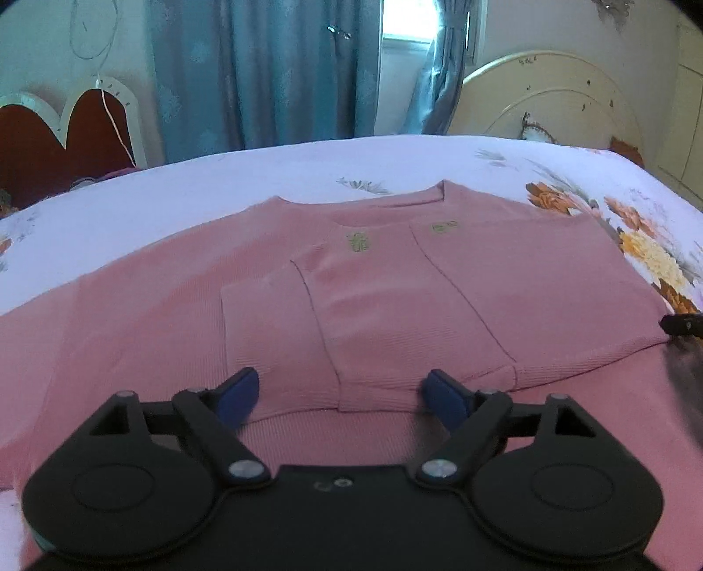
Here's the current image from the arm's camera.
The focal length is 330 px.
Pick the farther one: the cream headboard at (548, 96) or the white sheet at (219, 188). The cream headboard.
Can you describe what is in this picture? A partly folded pink garment lies on a bed with a white floral sheet, with a black gripper in front and curtains and headboards behind.
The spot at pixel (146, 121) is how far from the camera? 981 mm.
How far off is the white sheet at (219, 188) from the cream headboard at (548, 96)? 1615 mm.
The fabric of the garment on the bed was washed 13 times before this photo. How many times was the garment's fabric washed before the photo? 13 times
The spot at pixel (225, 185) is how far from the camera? 328 mm.
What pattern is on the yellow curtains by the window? The curtains are blue, not yellow.
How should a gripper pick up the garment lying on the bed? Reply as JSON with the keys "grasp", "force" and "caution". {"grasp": "pinch a folded edge of the fabric", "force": "gentle but firm enough not to slip", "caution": "avoid catching the bed sheet underneath"}
